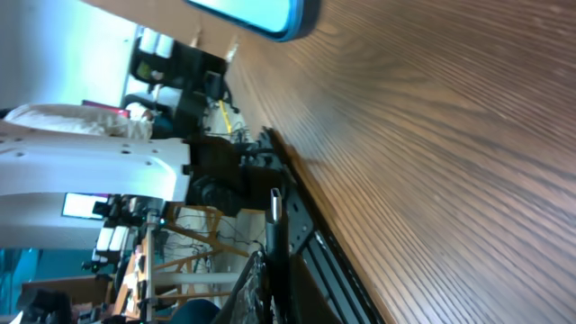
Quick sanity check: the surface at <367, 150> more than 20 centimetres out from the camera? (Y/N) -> Y.
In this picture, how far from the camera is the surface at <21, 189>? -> 28.3 centimetres, roughly.
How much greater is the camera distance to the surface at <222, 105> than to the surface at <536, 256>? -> About 319.8 centimetres further away.
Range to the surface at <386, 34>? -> Roughly 34.5 centimetres.
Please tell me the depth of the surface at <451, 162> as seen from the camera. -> Around 25.2 centimetres.
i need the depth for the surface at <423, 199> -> Depth: 26.8 centimetres.
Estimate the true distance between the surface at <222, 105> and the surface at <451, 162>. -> About 331.9 centimetres, straight-line.
